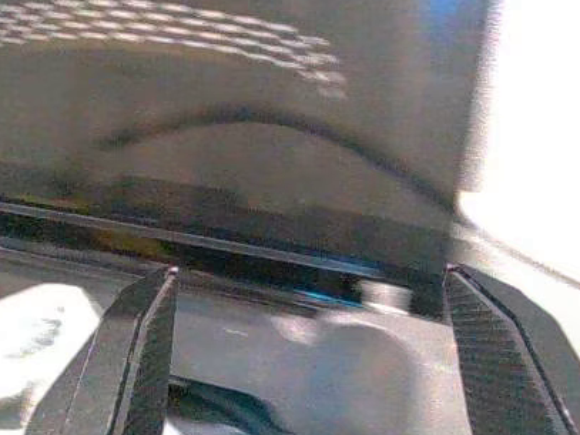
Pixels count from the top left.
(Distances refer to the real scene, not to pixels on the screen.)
straight-line distance the spot at (359, 63) to the spot at (19, 69) - 8.7 in
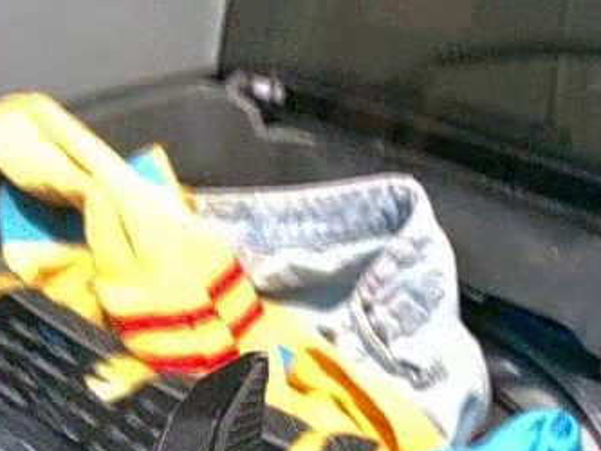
straight-line distance the spot at (114, 390) to the spot at (582, 316) - 12.2 in
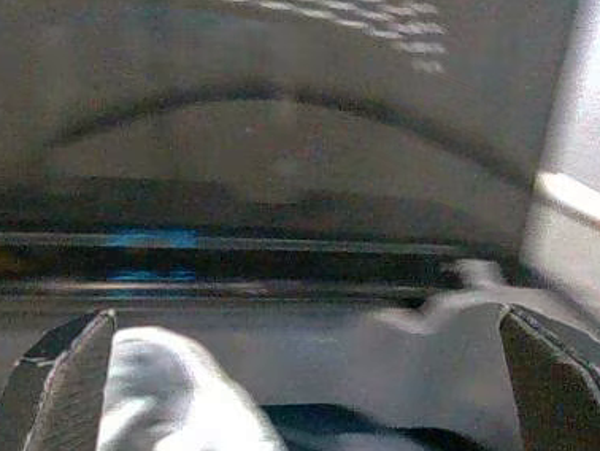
straight-line distance the spot at (330, 253) to the spot at (2, 115) - 7.0 in
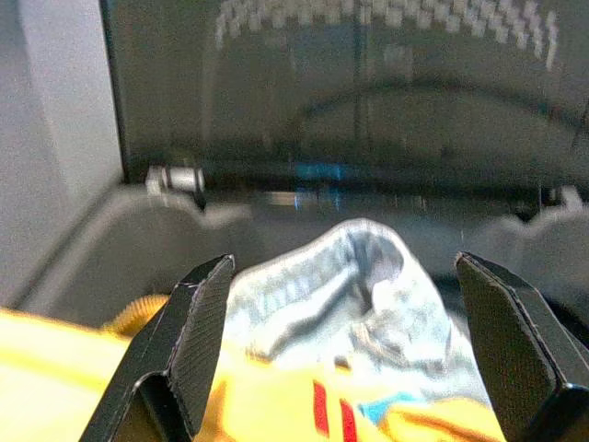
straight-line distance the spot at (546, 139) to the grey-blue garment seen at (358, 286) - 8.5 in
